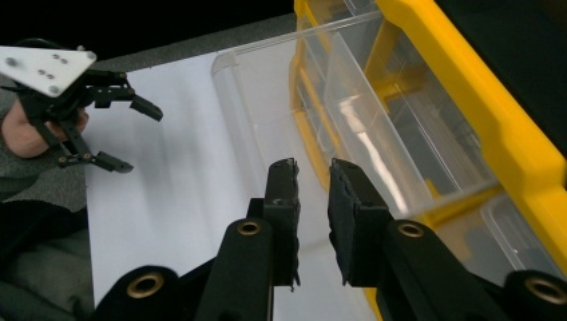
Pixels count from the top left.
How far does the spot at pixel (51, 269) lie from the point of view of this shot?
18.3 inches
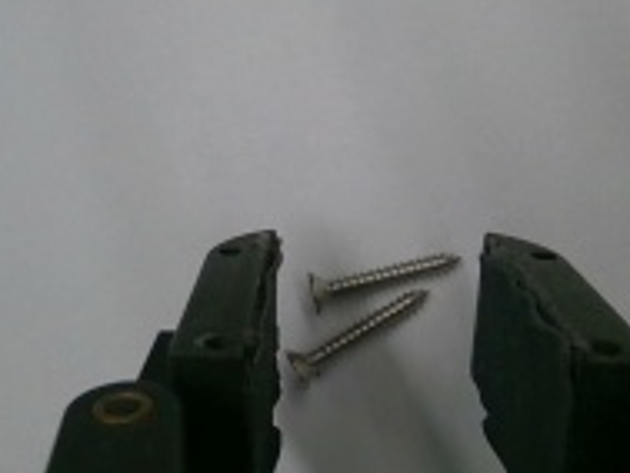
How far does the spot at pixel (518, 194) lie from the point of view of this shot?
4.9 inches
